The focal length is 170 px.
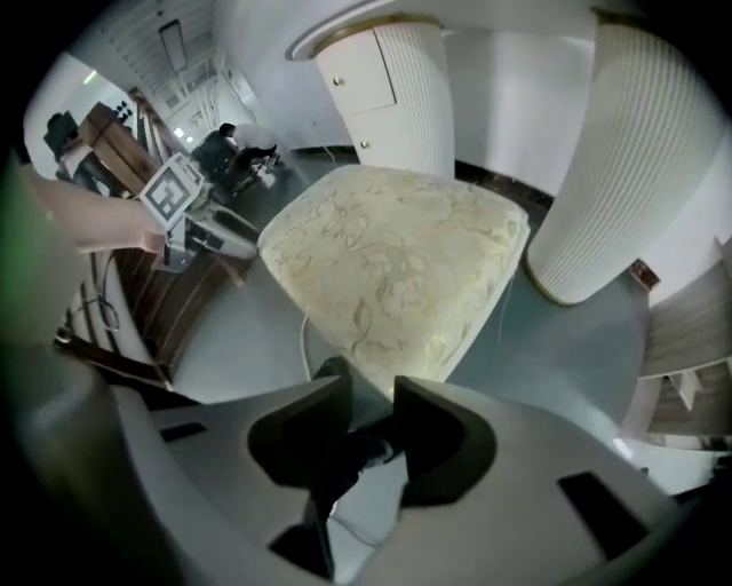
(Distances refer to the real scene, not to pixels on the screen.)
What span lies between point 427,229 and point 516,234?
9.2 cm

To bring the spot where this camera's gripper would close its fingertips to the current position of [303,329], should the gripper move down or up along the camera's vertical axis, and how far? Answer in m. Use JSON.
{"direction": "down", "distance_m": 0.089}

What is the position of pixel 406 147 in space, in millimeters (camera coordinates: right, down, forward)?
(113, -451, 442)

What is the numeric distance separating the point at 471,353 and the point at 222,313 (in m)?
1.25

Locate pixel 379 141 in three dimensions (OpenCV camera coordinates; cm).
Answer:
(2.7, -46.9, 44.0)

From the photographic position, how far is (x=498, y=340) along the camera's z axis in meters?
0.43

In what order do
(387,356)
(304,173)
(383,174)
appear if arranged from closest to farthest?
(387,356) → (383,174) → (304,173)

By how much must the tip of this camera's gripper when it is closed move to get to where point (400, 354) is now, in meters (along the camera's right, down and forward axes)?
(0.029, -0.008, 0.011)

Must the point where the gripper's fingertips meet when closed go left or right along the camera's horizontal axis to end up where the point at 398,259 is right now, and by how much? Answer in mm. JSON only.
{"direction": "right", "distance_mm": 33}

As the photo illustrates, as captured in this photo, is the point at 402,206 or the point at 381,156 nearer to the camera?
the point at 402,206

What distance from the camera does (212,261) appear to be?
2.931 feet

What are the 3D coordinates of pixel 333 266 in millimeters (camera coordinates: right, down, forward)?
(-38, -26, 174)

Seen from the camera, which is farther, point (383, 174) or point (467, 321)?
point (383, 174)

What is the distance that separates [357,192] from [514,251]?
0.659 ft

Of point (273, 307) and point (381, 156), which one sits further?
point (273, 307)

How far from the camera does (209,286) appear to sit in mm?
924

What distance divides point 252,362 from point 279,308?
10.61 inches

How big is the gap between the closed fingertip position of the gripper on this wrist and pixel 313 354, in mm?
527

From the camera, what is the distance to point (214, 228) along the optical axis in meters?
0.18

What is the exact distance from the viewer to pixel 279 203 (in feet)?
4.10

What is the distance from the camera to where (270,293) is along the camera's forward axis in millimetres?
776

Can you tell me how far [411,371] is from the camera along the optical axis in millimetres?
113

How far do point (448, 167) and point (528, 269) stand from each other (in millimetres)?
477

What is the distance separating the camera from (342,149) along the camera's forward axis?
1.37 meters

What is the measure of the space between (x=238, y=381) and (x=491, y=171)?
155.3cm

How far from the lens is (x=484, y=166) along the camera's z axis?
2.134ft

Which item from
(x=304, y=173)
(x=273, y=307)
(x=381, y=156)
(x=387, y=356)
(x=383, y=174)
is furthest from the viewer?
(x=304, y=173)
